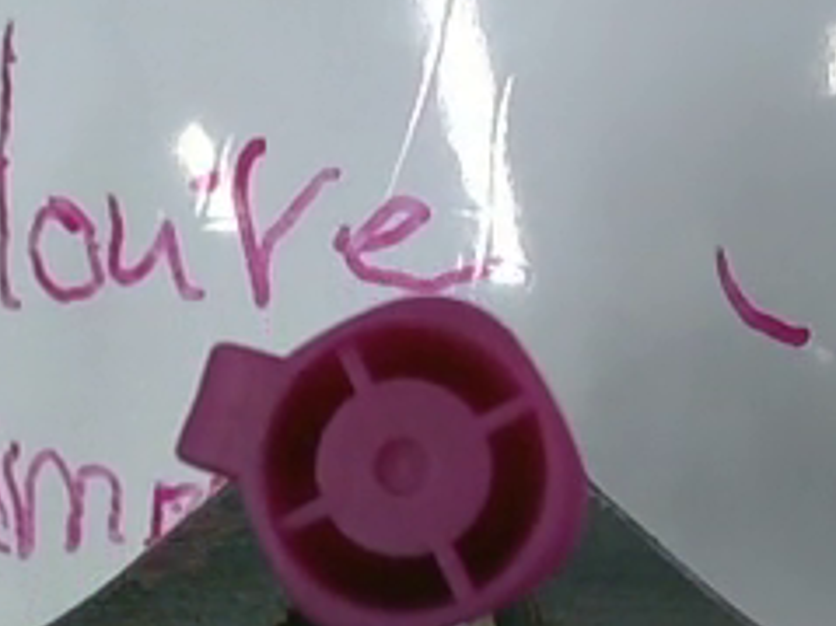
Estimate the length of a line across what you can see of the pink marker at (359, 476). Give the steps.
Physical span ≈ 1.7 cm
Opposite edges: (254, 519), (553, 400)
Apparent span = √((553 - 254)² + (519 - 400)²) = 322 px
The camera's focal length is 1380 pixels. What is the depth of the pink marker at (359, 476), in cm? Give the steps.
Depth = focal length × physical span / apparent span = 1380 × 1.7 / 322 = 7.3 cm
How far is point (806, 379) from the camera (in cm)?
17.4
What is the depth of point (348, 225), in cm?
20.5
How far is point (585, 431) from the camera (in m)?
0.191
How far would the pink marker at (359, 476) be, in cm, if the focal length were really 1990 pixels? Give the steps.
Depth = focal length × physical span / apparent span = 1990 × 1.7 / 322 = 10.5 cm
